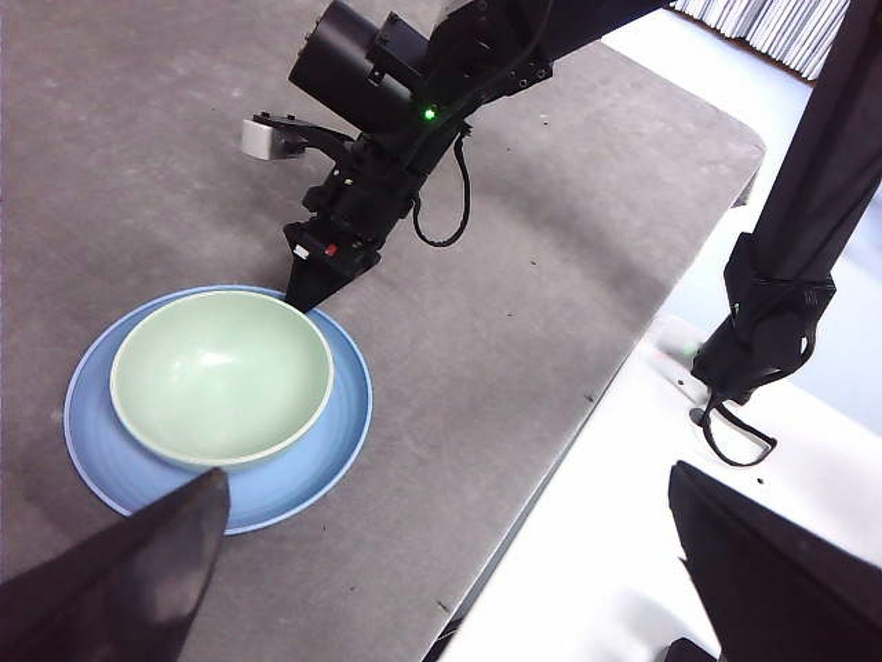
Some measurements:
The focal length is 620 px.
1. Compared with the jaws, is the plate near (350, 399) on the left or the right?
Going by the photo, left.
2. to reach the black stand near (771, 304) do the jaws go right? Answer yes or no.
Yes.
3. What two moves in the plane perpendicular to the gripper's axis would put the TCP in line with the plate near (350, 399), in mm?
To center the plate near (350, 399) on the tool axis, the gripper moves 77 millimeters to the left and 141 millimeters down.
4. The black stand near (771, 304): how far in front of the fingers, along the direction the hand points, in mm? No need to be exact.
That'd be 355 millimeters.
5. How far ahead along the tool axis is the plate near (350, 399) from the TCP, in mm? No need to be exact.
Approx. 318 millimeters.
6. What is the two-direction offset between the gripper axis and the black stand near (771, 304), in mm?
You'd move 244 millimeters to the right and 78 millimeters down.
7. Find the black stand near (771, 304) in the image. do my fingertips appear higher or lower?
In the image, the fingertips appear lower than the black stand near (771, 304).
